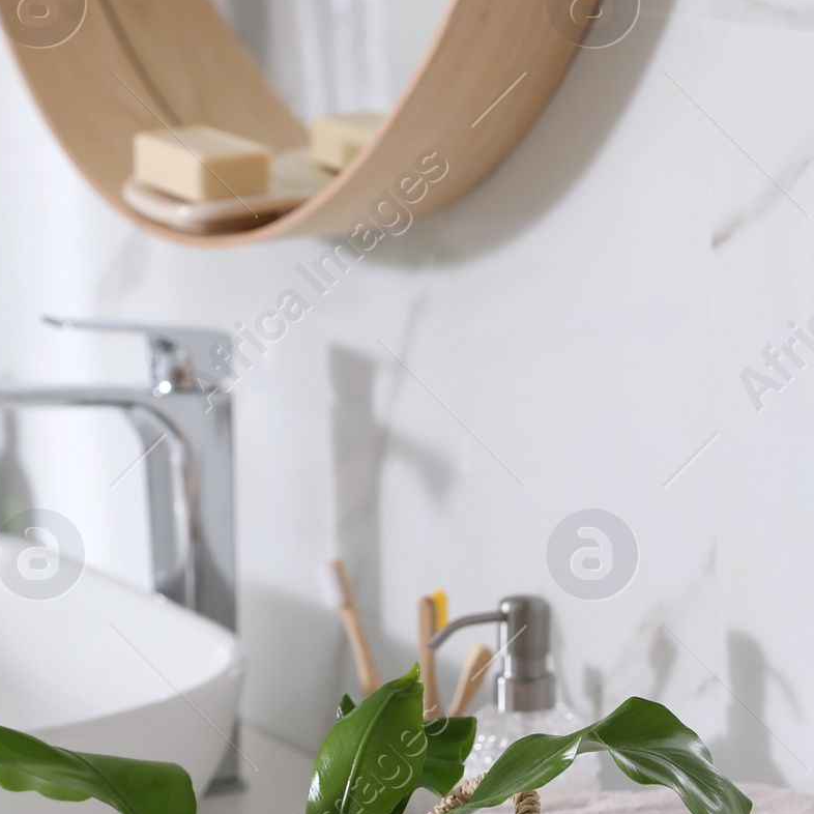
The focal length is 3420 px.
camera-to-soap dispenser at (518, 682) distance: 5 ft.
